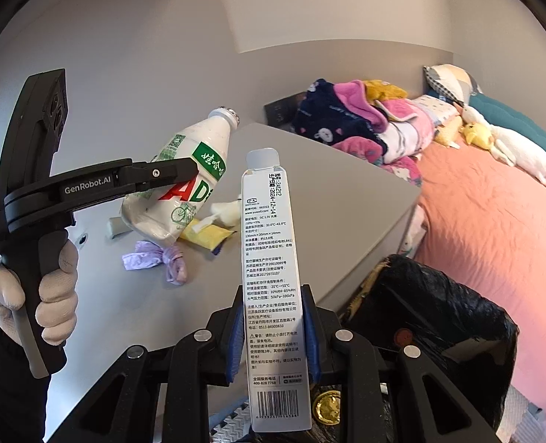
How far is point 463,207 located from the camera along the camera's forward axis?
59.2cm

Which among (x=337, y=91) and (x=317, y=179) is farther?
(x=337, y=91)

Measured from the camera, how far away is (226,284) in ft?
0.887

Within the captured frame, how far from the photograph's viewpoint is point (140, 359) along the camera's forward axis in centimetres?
5.7

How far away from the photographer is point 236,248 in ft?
1.007

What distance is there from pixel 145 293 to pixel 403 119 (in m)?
0.865

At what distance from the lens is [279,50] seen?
530 millimetres

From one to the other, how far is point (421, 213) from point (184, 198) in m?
0.704

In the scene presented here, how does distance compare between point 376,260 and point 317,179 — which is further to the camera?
point 317,179

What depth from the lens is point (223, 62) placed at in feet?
1.538

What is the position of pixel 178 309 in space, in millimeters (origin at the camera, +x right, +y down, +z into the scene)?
(-122, 111, 257)

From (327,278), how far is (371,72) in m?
0.997

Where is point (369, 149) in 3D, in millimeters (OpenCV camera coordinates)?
(226, -174, 484)

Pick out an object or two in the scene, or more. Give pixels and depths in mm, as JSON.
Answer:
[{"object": "black trash bag", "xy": [433, 309], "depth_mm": 312}, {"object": "long white carton", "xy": [272, 283], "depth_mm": 102}]

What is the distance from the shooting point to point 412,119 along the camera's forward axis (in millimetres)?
656

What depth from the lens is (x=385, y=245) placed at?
0.302 meters

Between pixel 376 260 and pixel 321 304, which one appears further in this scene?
pixel 376 260

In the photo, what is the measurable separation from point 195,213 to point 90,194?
9.2cm
